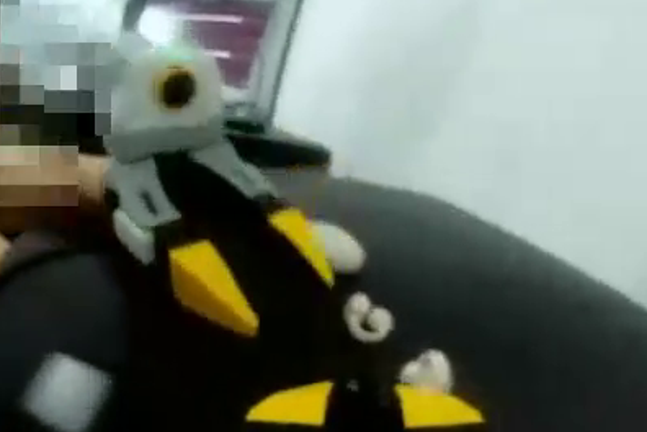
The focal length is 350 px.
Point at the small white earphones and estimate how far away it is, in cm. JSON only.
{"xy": [368, 316], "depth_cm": 20.0}
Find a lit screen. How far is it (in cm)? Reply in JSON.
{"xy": [221, 27], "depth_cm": 60.6}
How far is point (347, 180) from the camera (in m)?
0.735
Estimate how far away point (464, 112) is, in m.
0.766
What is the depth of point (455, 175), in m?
0.797
